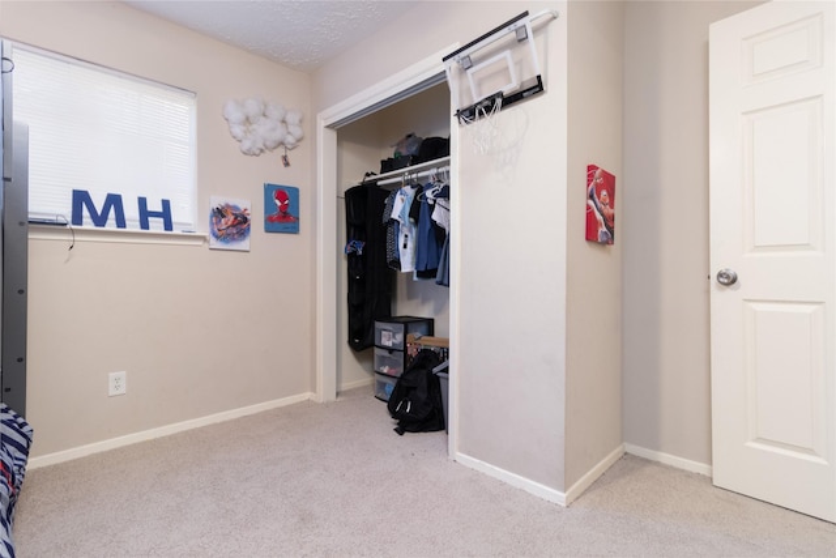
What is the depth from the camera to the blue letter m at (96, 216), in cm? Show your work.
Edge pixels: (71, 207), (124, 211)
True size across the line of sight ≈ 26.6 cm
Size in pixels = √((124 − 71)² + (211 − 207)²) = 53 px
Focal length ≈ 400 px
Depth = focal length × true size ÷ size in pixels = 400 × 26.6 ÷ 53 = 200.8 cm
